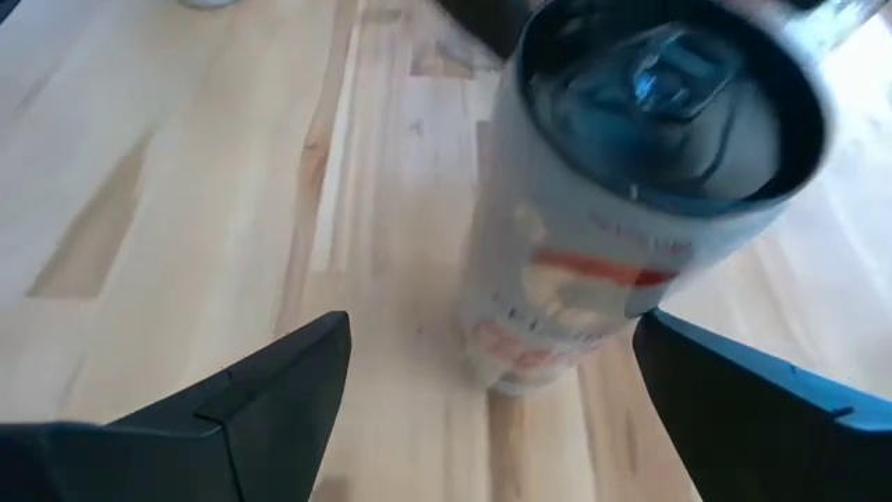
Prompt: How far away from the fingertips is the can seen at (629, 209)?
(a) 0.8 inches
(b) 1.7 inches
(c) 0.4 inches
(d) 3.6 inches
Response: b

